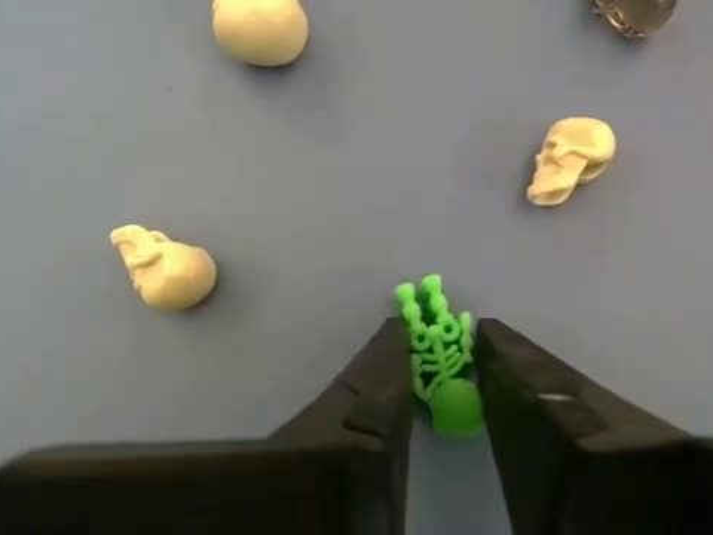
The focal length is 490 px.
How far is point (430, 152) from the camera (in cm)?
12.1
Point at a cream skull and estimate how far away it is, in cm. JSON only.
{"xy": [578, 149], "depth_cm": 11.0}
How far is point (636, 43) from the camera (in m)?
0.13
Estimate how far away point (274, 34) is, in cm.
11.3
